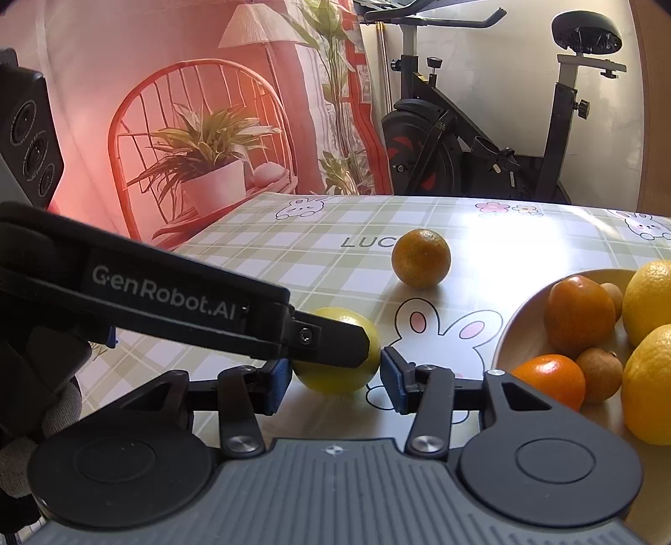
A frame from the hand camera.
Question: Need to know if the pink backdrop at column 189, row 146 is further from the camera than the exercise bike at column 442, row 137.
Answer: No

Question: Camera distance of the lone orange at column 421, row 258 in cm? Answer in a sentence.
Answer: From the look of it, the lone orange at column 421, row 258 is 21.0 centimeters from the camera.

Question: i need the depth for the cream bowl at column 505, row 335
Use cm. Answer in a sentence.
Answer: From the look of it, the cream bowl at column 505, row 335 is 13.9 centimeters from the camera.

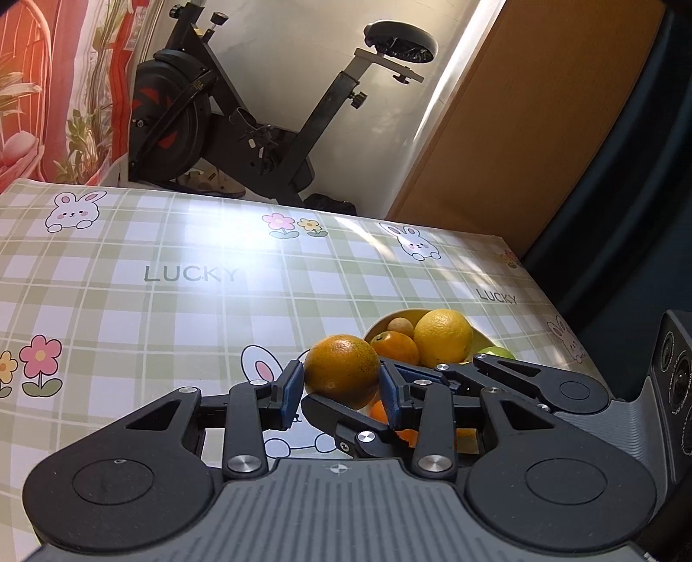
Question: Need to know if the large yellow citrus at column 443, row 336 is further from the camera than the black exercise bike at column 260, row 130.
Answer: No

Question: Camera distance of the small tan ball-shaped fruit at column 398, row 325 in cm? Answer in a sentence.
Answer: From the look of it, the small tan ball-shaped fruit at column 398, row 325 is 28.4 centimeters from the camera.

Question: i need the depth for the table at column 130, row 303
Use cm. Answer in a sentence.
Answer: From the look of it, the table at column 130, row 303 is 23.2 centimeters from the camera.

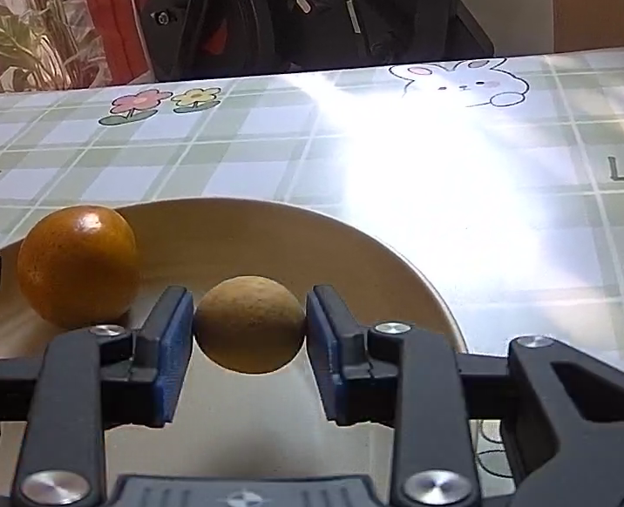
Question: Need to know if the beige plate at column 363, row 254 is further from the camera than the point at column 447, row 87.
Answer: No

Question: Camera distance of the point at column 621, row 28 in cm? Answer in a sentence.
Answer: From the look of it, the point at column 621, row 28 is 45.8 centimeters from the camera.

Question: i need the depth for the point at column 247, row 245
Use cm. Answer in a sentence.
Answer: From the look of it, the point at column 247, row 245 is 22.9 centimeters from the camera.

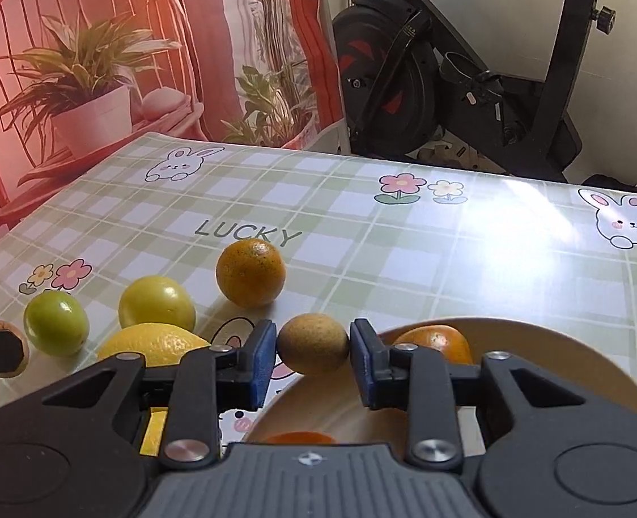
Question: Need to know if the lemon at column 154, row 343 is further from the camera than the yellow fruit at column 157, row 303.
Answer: No

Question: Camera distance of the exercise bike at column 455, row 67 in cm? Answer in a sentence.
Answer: From the look of it, the exercise bike at column 455, row 67 is 70.4 centimeters from the camera.

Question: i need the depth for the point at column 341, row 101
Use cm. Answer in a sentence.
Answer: From the look of it, the point at column 341, row 101 is 116.1 centimeters from the camera.

